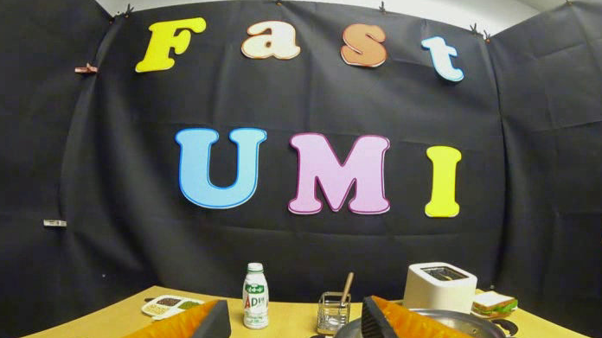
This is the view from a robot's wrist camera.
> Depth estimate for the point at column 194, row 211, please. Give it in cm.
91 cm
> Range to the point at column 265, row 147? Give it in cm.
96 cm
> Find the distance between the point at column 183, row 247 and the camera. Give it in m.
0.89 m
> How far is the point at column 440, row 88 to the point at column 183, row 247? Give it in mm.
1215 mm
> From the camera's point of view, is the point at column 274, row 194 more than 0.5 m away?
yes
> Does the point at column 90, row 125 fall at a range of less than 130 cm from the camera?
yes
